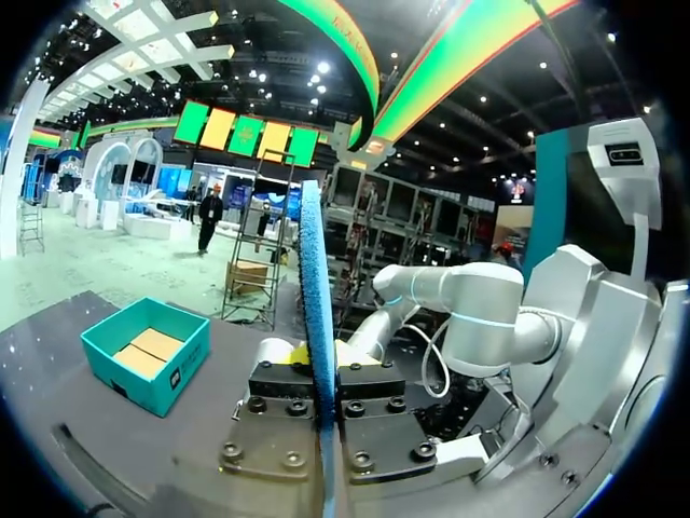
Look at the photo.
Distance from camera to point column 167, row 234 minus distance to point column 491, row 393: what is it?
(a) 138 cm (b) 216 cm (c) 88 cm (d) 337 cm

(d) 337 cm

Along the viewing direction, how far away is point column 192, row 237?
(a) 1945 cm (b) 1006 cm (c) 520 cm (d) 269 cm

(c) 520 cm

Where along the depth axis is point column 231, row 165, counting from the camera?
(a) 299 cm (b) 616 cm

(b) 616 cm

How far is point column 229, row 192 from where the picture was taken?
(a) 613 cm (b) 1303 cm

(a) 613 cm

Can you tell me which is farther away, point column 447, row 225 or point column 484, row 89?
(a) point column 484, row 89 (b) point column 447, row 225

(a) point column 484, row 89

How far do you reckon point column 192, row 237 is from point column 167, row 234?
(a) 15 cm (b) 29 cm (c) 101 cm (d) 54 cm

(c) 101 cm

